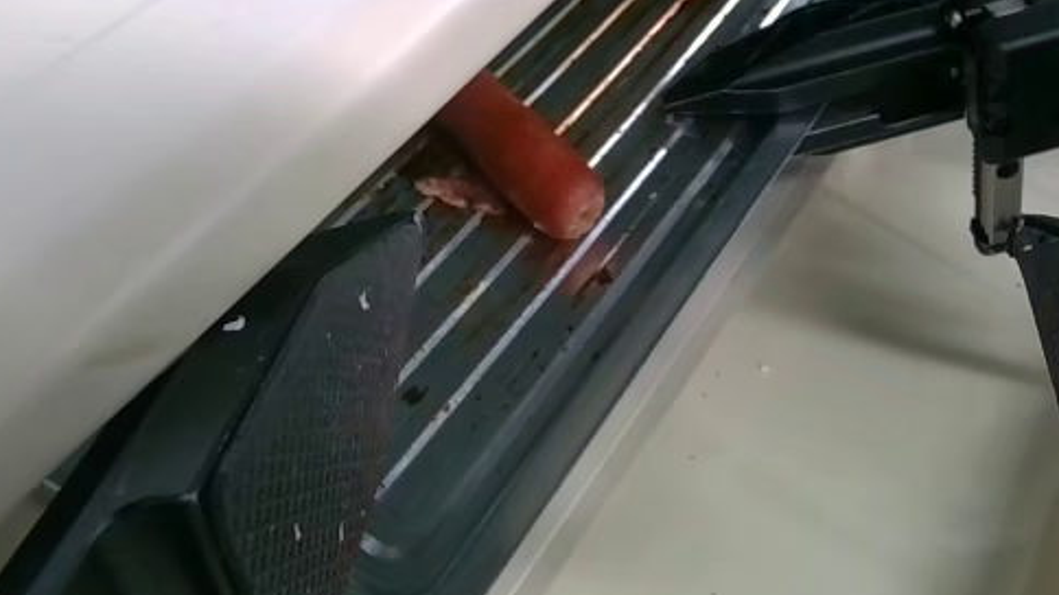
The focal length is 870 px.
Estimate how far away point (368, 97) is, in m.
0.08
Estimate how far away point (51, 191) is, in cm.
7.0
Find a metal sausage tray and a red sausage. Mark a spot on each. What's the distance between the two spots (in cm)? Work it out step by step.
Metal sausage tray: pixel (574, 370), depth ~ 18.5 cm
Red sausage: pixel (517, 156), depth ~ 20.5 cm
Gap across the image ~ 4.9 cm
Depth gap = 20.5 - 18.5 = 2.0 cm
Total distance = sqrt(gap across the image**2 + depth gap**2) = sqrt(4.9**2 + 2.0**2) = 5.3 cm
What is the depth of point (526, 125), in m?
0.21
